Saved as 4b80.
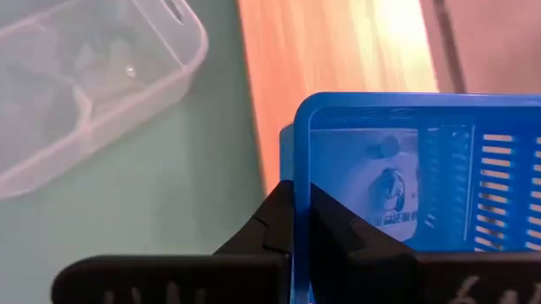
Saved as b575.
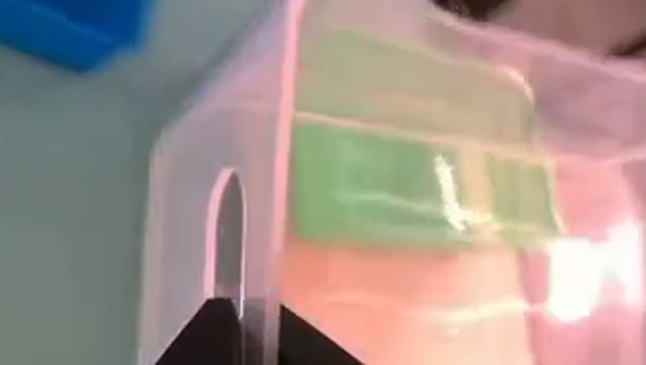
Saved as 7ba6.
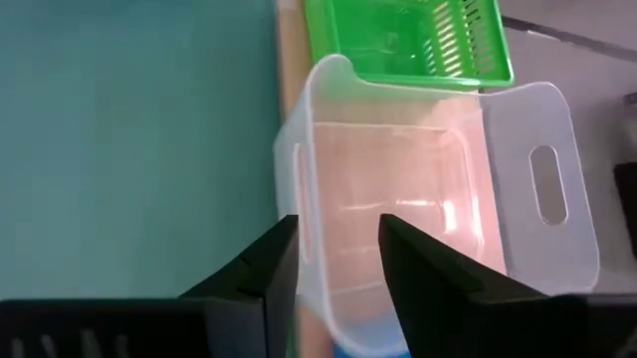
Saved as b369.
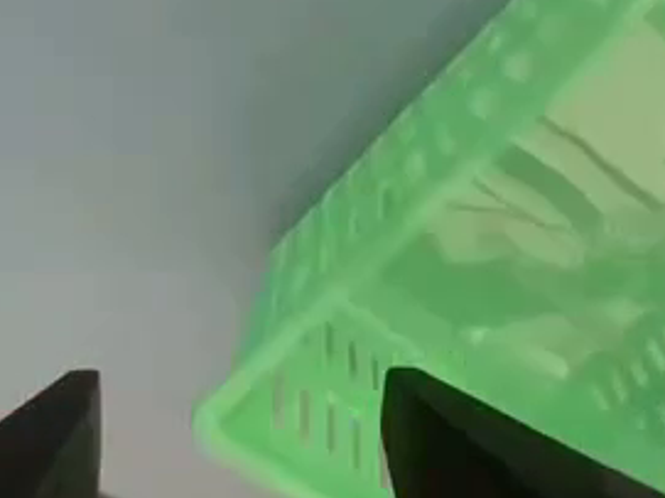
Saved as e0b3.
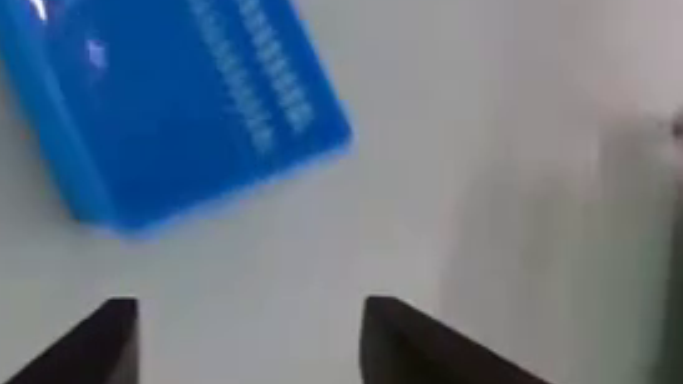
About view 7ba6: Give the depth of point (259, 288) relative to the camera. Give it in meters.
0.061 m
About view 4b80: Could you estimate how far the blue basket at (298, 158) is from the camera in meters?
0.084 m
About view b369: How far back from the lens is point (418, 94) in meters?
0.164 m
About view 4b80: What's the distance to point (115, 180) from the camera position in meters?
0.240 m
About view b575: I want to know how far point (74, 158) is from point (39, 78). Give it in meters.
0.047 m
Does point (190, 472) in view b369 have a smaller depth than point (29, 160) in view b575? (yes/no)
yes
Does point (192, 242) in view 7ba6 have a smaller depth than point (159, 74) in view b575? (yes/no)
yes
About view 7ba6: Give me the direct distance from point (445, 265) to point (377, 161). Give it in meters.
0.185 m
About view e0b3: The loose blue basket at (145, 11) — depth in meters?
0.344 m
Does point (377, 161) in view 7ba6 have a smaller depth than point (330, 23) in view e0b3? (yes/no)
yes
